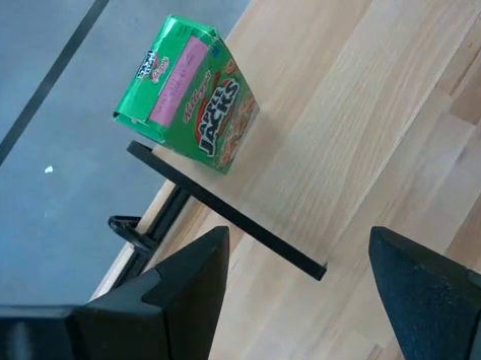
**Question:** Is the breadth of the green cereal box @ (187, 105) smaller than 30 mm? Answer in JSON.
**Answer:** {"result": false}

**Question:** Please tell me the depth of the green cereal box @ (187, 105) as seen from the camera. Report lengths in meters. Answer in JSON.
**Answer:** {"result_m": 0.201}

